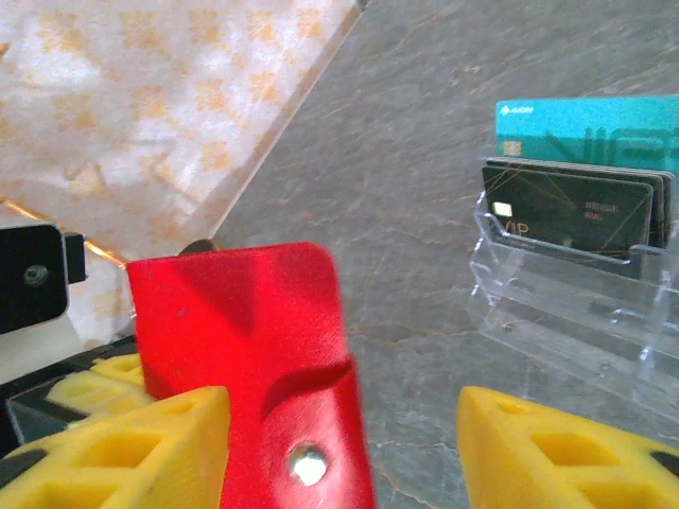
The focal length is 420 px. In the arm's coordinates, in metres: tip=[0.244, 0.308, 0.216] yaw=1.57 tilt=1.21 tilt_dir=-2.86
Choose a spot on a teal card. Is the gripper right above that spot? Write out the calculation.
Teal card: pixel (584, 127)
Spot straight below the gripper: (569, 501)
Error right in the picture ≈ 0.078 m
Error up in the picture ≈ 0.145 m
Picture right, in the arm's axes = (cos(yaw), sin(yaw)) = (cos(1.57), sin(1.57)) = (0.001, 1.000)
Picture up, in the arm's axes = (-sin(yaw), cos(yaw)) = (-1.000, 0.001)
Move = error right × picture right + error up × picture up = 0.078 × (0.001, 1.000) + 0.145 × (-1.000, 0.001) = (-0.145, 0.078) m
Target = tip + move = (0.244, 0.308) + (-0.145, 0.078) = (0.099, 0.386) m
Distance to move = √((-0.145)² + 0.078²) = 0.165 m
Lined up (within 0.02 m)? 0.165 ≥ 0.02, so no
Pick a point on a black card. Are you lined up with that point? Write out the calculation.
Black card: pixel (568, 212)
Spot straight below the gripper: (569, 501)
Error right in the picture ≈ 0.056 m
Error up in the picture ≈ 0.119 m
Picture right, in the arm's axes = (cos(yaw), sin(yaw)) = (cos(1.57), sin(1.57)) = (0.001, 1.000)
Picture up, in the arm's axes = (-sin(yaw), cos(yaw)) = (-1.000, 0.001)
Move = error right × picture right + error up × picture up = 0.056 × (0.001, 1.000) + 0.119 × (-1.000, 0.001) = (-0.119, 0.056) m
Target = tip + move = (0.244, 0.308) + (-0.119, 0.056) = (0.125, 0.364) m
Distance to move = √((-0.119)² + 0.056²) = 0.132 m
Lined up (within 0.02 m)? 0.132 ≥ 0.02, so no
